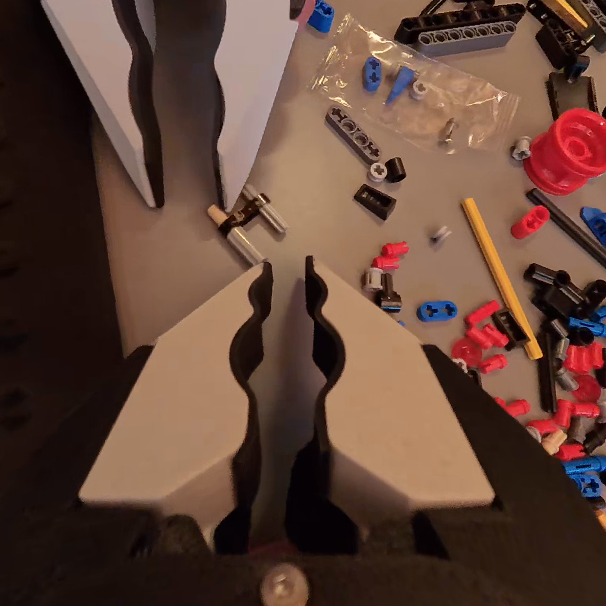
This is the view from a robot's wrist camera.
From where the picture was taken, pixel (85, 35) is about 11.7 cm away.
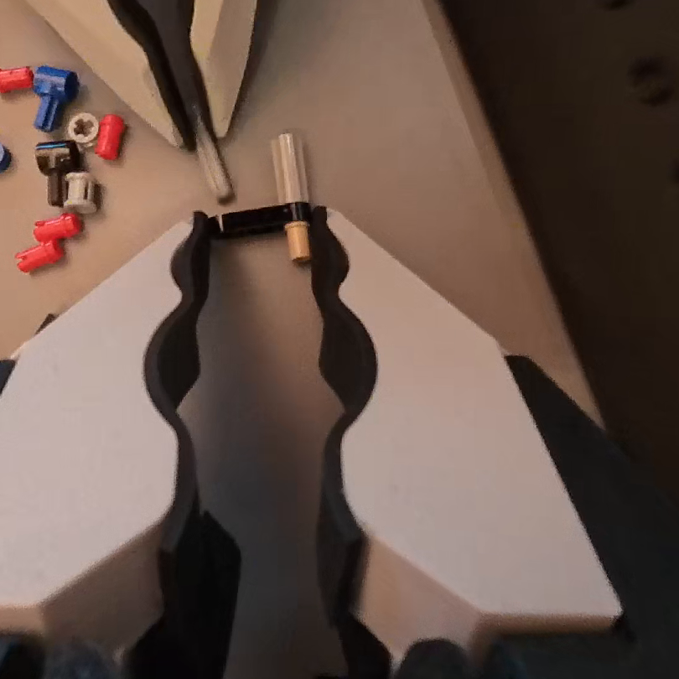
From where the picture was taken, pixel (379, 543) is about 7.1 cm away.
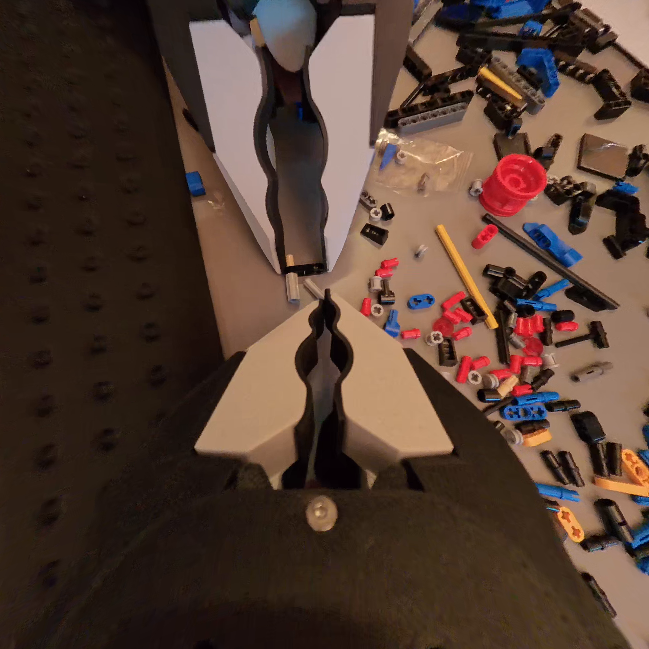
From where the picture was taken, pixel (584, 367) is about 15.7 cm away.
